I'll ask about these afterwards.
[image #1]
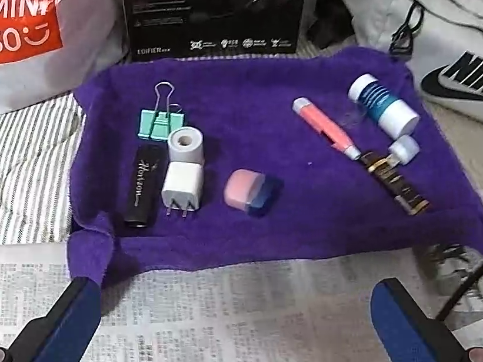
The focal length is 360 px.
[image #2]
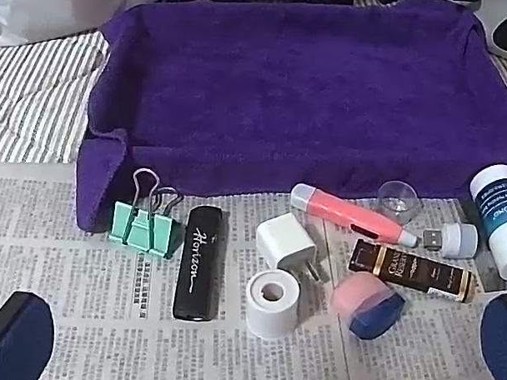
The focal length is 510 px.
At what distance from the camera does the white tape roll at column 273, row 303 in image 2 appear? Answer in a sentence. The depth of the white tape roll at column 273, row 303 in image 2 is 26.3 cm.
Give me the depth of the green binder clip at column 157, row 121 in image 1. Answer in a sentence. The distance from the camera to the green binder clip at column 157, row 121 in image 1 is 32.8 cm.
